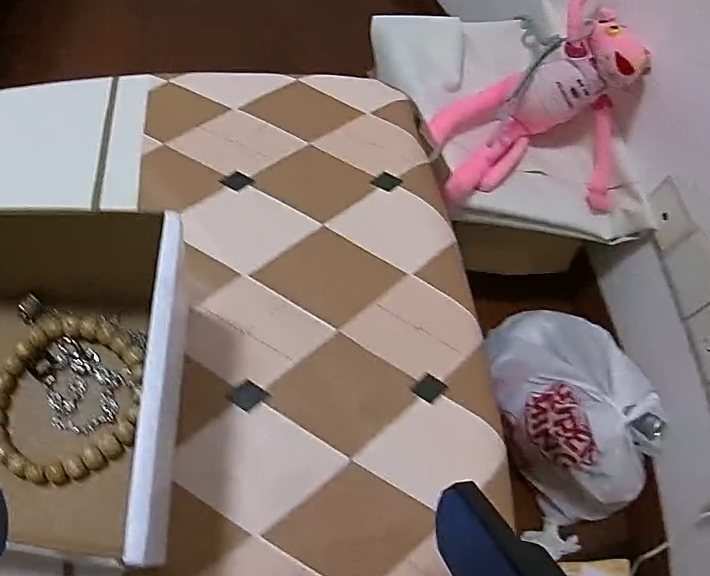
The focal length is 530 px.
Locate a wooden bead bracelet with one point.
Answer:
(61, 393)

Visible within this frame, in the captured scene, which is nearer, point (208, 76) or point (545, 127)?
point (208, 76)

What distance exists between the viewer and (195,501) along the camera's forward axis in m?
0.194

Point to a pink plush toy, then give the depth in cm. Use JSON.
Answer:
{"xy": [552, 96], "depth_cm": 68.0}

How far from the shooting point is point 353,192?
29.1 cm

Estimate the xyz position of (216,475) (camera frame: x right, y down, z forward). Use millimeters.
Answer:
(-54, 76, 201)

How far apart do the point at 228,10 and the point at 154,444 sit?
1.222 m

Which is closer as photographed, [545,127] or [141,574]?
[141,574]

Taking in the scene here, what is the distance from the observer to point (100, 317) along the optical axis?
219mm

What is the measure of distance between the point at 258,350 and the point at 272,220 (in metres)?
0.073

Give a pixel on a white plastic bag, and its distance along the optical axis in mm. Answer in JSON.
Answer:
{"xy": [569, 423], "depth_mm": 545}

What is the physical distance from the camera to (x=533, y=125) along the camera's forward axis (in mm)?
724

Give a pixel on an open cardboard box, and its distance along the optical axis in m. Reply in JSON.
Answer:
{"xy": [152, 388], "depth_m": 0.144}

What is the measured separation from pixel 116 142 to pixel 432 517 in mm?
258

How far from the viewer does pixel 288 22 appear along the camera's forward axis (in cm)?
112.3

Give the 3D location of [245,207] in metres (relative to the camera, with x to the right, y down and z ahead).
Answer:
(-0.056, -0.042, 0.271)

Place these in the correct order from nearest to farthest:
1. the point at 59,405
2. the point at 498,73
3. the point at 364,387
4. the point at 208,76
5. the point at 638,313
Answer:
the point at 59,405, the point at 364,387, the point at 208,76, the point at 638,313, the point at 498,73

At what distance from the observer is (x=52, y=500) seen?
0.176 metres

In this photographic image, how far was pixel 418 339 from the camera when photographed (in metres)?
0.254

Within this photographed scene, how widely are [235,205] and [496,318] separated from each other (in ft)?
1.933

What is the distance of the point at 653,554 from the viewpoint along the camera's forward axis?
2.005 ft
